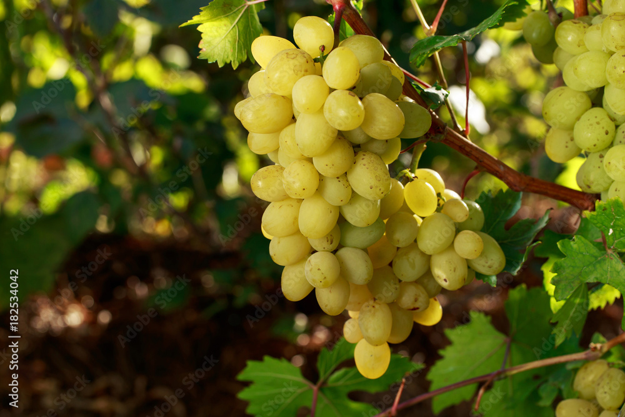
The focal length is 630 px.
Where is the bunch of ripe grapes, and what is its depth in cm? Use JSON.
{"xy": [354, 189], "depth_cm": 28.5}
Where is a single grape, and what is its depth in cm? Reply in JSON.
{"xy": [372, 359], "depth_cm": 33.1}
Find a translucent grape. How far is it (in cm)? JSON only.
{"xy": [381, 117], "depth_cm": 26.9}
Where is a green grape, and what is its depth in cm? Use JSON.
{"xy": [267, 114], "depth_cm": 28.4}
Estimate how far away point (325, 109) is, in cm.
27.0
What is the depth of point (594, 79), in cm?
31.6
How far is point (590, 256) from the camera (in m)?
0.309
